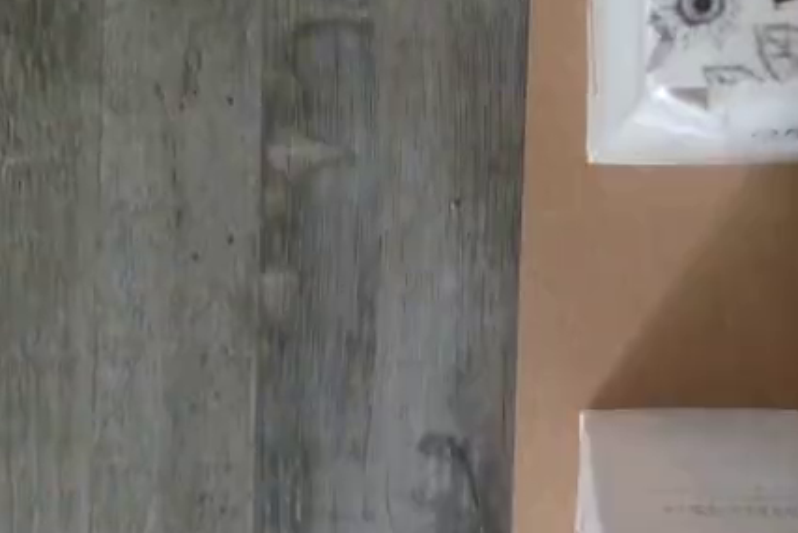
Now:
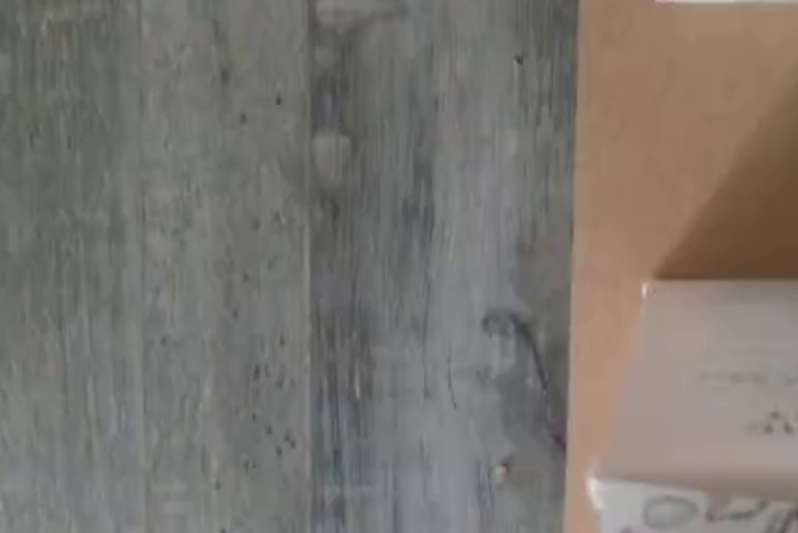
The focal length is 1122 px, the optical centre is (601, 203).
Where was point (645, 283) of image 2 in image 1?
[581, 414]
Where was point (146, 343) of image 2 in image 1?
[93, 473]
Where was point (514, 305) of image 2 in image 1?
[450, 429]
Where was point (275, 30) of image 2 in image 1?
[229, 176]
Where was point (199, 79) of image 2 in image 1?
[154, 221]
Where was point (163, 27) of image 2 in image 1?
[121, 172]
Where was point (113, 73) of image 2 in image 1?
[70, 216]
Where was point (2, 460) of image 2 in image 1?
out of view
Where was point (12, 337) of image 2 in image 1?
out of view
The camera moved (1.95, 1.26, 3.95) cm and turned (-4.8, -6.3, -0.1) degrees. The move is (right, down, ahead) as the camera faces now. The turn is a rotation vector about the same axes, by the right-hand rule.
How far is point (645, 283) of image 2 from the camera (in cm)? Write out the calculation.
Same point in image 1: (581, 414)
Lens distortion: small
With the camera's turn undone = (581, 414) rotated by (4.8, 6.3, 0.1) degrees = (704, 319)
Disparity in x = 704 - 645 = 59 px
Pixels from centre = 704 - 601 = 103 px
Depth = (focal length * move right - pixels from centre * move ahead) / disparity = (1122 * 1.95 - 103 * 3.95) / 59 = (2187.9 - 406.85) / 59 = 1781.05 / 59 = 30.2 cm
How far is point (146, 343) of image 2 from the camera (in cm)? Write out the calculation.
Same point in image 1: (93, 473)
Lens distortion: small
With the camera's turn undone = (93, 473) rotated by (4.8, 6.3, 0.1) degrees = (242, 365)
Disparity in x = 242 - 146 = 96 px
Pixels from centre = 242 - 601 = -359 px
Depth = (focal length * move right - pixels from centre * move ahead) / disparity = (1122 * 1.95 - (-359) * 3.95) / 96 = (2187.9 - (-1418.05)) / 96 = 3605.95 / 96 = 37.6 cm
